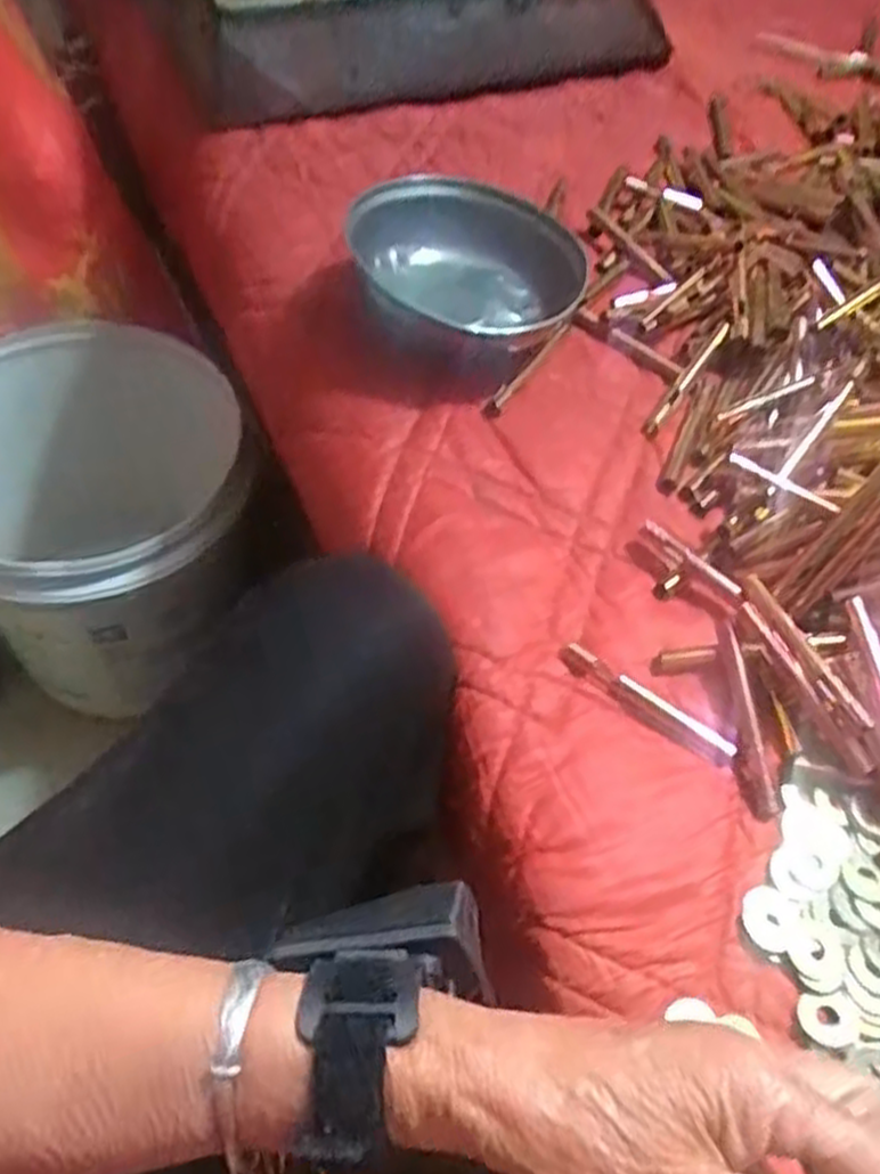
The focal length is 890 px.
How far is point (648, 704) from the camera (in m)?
0.401
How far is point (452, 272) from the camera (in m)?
0.489
